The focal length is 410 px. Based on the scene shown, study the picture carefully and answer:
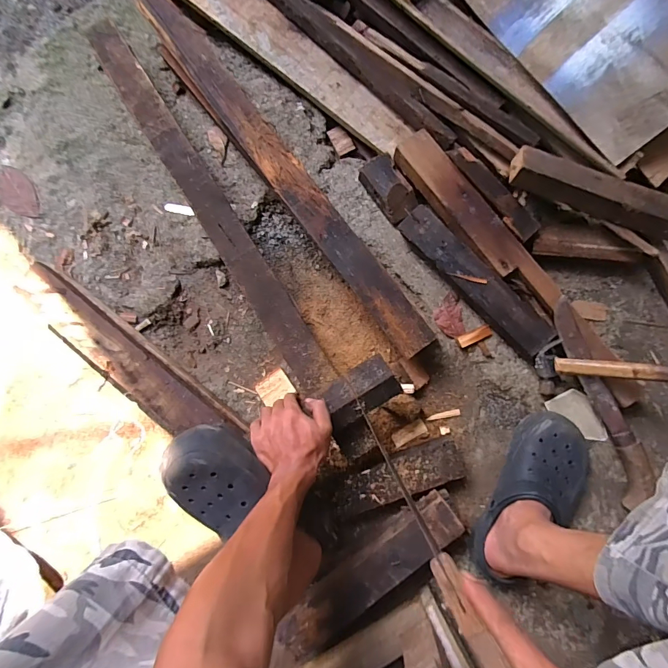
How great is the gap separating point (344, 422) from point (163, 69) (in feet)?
2.577

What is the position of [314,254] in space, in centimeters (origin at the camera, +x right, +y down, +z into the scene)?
(-3.7, -15.1, 77.2)

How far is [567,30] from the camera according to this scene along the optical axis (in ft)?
2.117

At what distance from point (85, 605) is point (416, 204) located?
0.694m

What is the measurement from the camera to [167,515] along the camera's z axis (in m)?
0.724

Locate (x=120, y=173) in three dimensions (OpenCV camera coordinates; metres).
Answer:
(-0.420, -0.315, 0.797)

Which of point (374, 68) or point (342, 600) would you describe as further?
point (374, 68)

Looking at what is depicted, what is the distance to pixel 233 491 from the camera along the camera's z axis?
1.640 ft

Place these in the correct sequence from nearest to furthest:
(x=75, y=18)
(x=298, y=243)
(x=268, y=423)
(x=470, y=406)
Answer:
(x=268, y=423)
(x=470, y=406)
(x=298, y=243)
(x=75, y=18)

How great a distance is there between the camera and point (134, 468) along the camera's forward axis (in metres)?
0.729

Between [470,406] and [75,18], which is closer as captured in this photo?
[470,406]

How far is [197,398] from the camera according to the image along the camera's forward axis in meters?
0.648

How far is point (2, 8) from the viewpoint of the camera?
894 mm

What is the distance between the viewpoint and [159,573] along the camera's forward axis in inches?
14.03

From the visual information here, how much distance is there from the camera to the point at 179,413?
25.58 inches

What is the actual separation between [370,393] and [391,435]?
6.43 inches

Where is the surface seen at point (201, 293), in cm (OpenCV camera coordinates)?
(-25.2, -7.8, 77.4)

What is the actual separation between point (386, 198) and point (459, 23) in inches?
12.98

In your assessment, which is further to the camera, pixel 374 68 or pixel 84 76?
pixel 84 76

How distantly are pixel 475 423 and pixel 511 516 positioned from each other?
0.160 metres

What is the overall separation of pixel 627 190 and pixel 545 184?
12.6 centimetres

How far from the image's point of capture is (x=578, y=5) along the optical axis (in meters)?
0.633

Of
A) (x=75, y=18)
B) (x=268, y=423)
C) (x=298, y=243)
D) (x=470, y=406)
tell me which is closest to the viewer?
(x=268, y=423)
